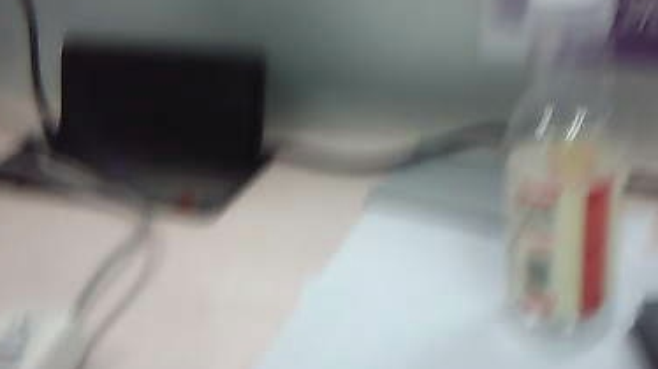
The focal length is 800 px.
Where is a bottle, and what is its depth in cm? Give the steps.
Pixel: (563, 181)
Endpoints: (507, 145), (618, 145)
Size in the image = 618 - 507 = 111 px
True size ~ 5.7 cm
Depth = focal length * true size / size in the image = 800 * 5.7 / 111 = 41.1 cm
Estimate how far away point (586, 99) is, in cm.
40.4
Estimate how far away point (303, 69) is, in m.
0.705
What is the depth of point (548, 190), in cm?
41.6
